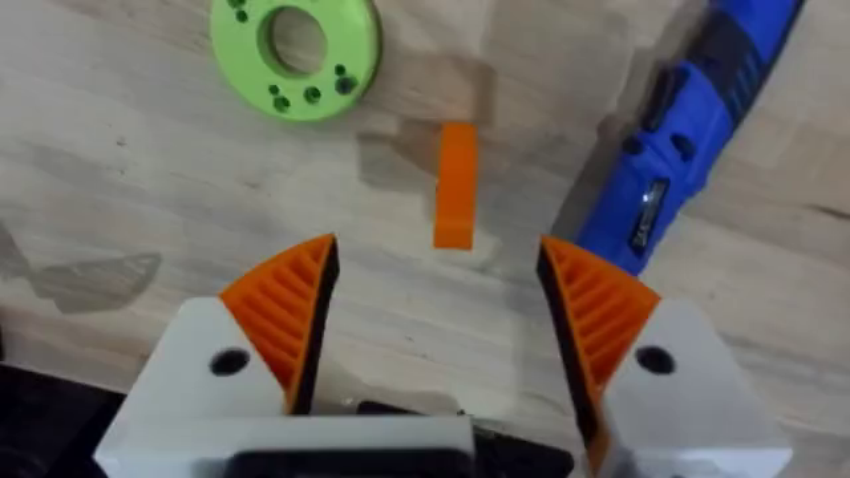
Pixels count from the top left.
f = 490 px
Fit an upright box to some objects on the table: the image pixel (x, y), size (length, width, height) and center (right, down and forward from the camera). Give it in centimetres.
1. orange plastic block: [458, 152]; [4.1, 2.0, 8.9]; [1.7, -3.6, 27.3] cm

